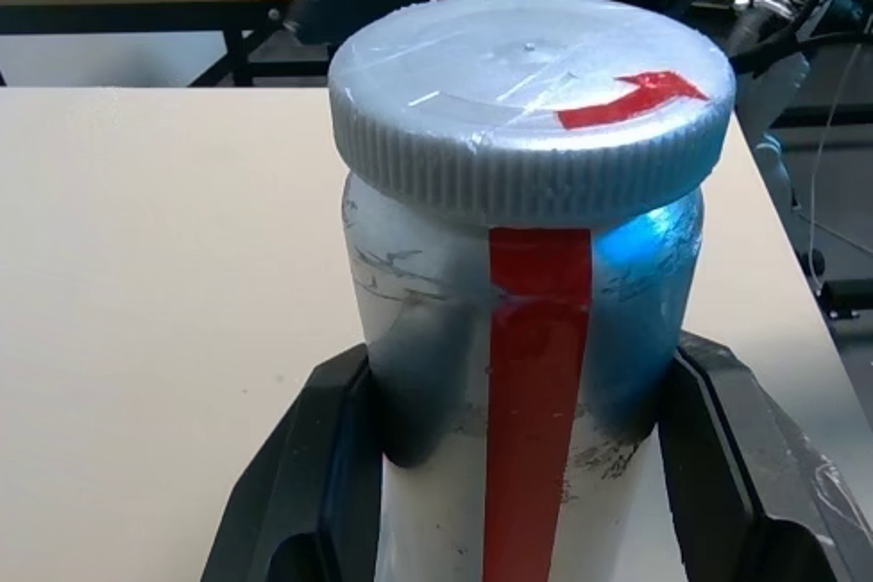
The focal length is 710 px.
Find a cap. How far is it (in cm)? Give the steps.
Location: (487, 108)
Endpoints: (331, 110), (730, 110)
Apparent size = 730 - 331 = 399 px
Physical size ≈ 4.8 cm
Distance from the camera = focal length · physical size / apparent size = 710 · 4.8 / 399 = 8.5 cm
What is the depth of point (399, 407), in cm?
10.8
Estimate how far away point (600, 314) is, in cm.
8.9
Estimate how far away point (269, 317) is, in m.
0.37
